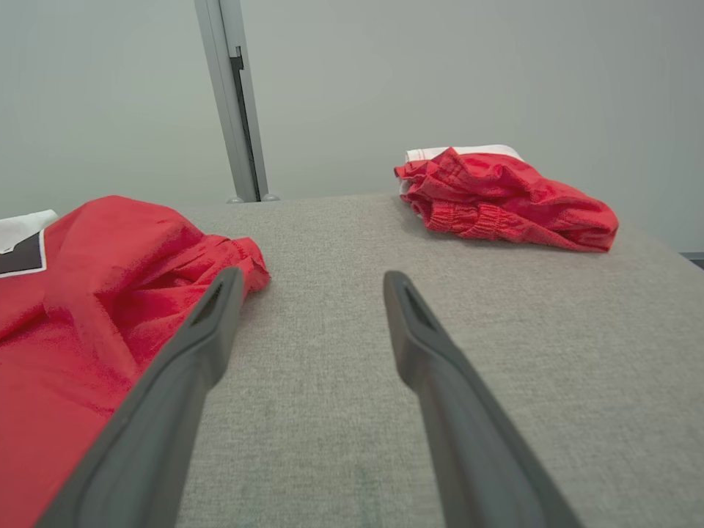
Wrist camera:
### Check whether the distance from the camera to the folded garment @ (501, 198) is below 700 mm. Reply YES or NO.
YES.

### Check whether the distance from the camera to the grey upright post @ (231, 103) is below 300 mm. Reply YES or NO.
NO.

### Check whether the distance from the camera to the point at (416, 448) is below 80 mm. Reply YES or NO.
NO.

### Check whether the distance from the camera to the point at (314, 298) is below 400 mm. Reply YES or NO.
YES.

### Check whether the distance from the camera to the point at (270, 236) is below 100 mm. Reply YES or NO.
NO.

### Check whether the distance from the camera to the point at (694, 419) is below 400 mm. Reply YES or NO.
YES.

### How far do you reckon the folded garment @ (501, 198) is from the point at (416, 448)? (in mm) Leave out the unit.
203

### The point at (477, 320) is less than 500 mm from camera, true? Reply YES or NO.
YES.

